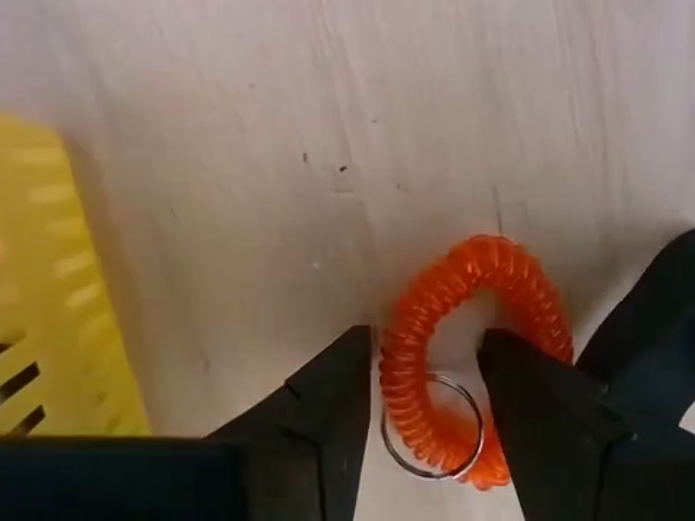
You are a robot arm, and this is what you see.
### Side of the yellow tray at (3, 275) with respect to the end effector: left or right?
left

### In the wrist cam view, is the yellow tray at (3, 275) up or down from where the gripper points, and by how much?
up 2.8 cm

